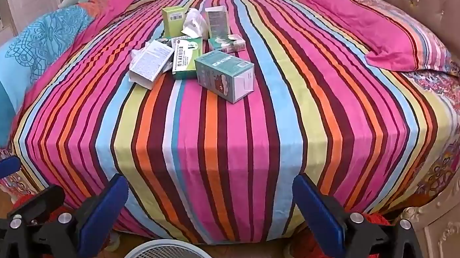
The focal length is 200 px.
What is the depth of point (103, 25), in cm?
71.2
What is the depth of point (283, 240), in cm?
53.5
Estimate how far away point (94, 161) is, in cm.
27.9
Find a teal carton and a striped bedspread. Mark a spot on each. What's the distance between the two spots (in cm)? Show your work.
Teal carton: pixel (225, 74), depth: about 26.6 cm
Striped bedspread: pixel (211, 168), depth: about 25.9 cm
Offset across the image: about 12.5 cm
Depth offset = 26.6 - 25.9 = 0.7 cm
Distance = sqrt(offset across the image^2 + depth offset^2) = sqrt(12.5^2 + 0.7^2) = 12.5 cm
